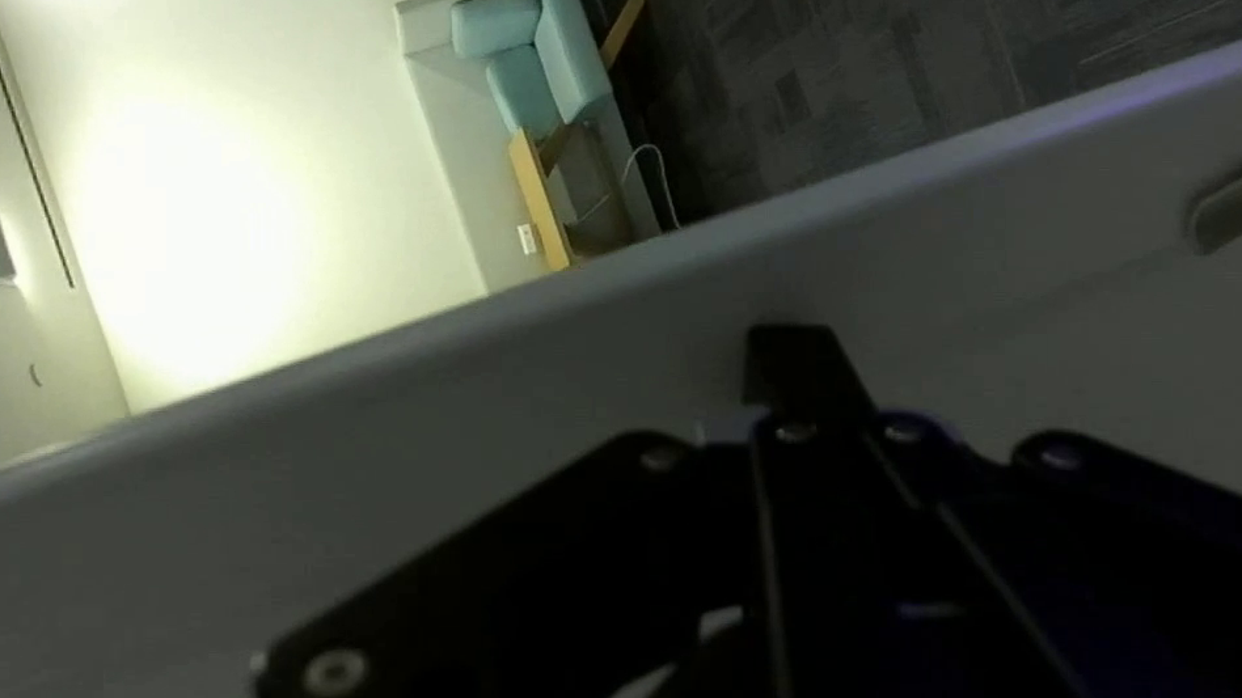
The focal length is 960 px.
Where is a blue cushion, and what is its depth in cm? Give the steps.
Pixel: (493, 21)
Edges: (452, 34), (540, 9)
Size in pixels = √((540 − 452)² + (34 − 9)²) = 91 px
Actual size ≈ 33.7 cm
Distance = focal length × actual size / size in pixels = 960 × 33.7 / 91 = 355.5 cm
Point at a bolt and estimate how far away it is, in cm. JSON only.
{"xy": [336, 672], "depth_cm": 8.5}
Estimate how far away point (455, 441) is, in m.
0.16
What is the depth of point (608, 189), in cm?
386.8
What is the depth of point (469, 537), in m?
0.10
